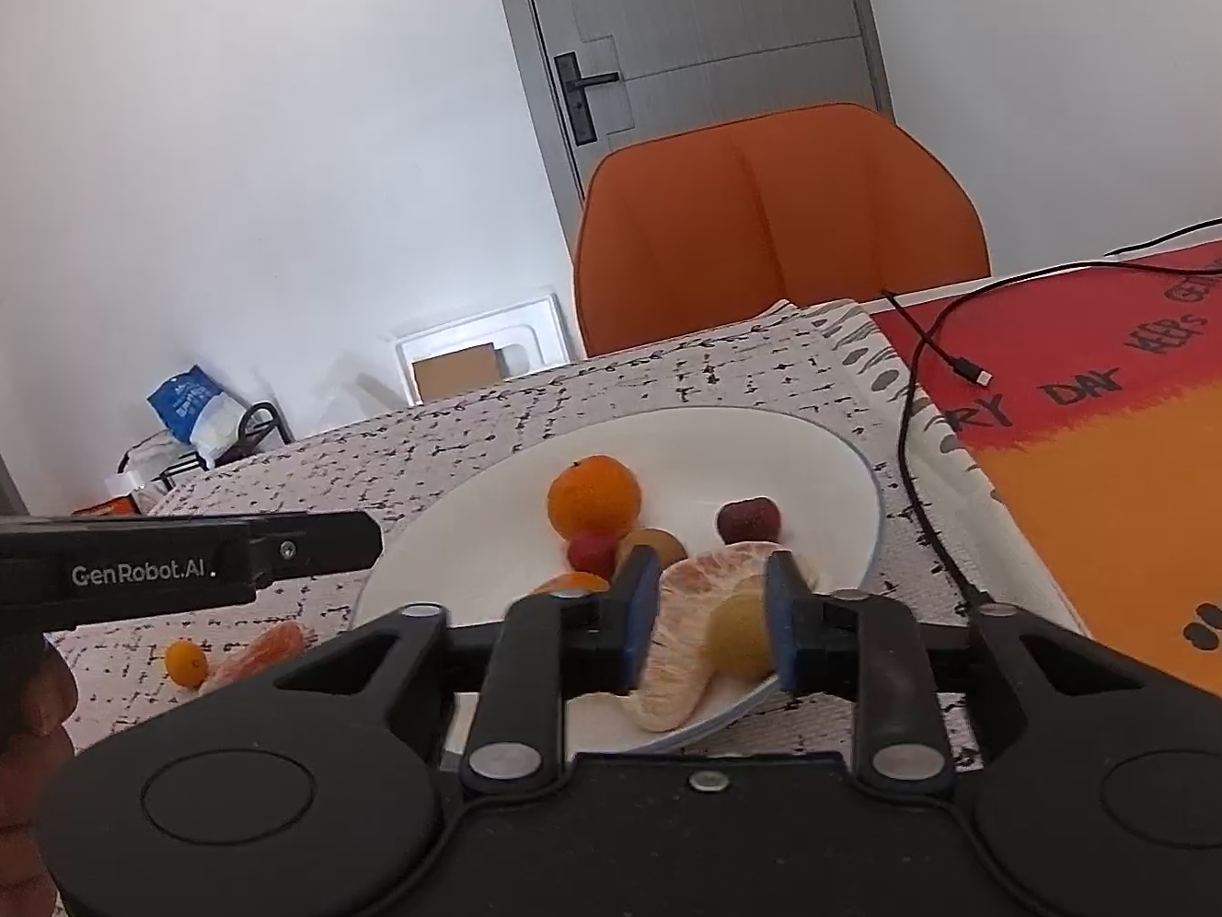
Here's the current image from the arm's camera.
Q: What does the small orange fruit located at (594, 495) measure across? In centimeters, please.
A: 4.1cm
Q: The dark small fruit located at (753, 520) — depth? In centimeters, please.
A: 26.2cm
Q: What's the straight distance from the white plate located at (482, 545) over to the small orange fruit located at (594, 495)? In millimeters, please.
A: 61mm
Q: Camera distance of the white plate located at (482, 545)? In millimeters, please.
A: 296mm
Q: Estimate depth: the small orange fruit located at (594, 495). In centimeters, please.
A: 28.7cm
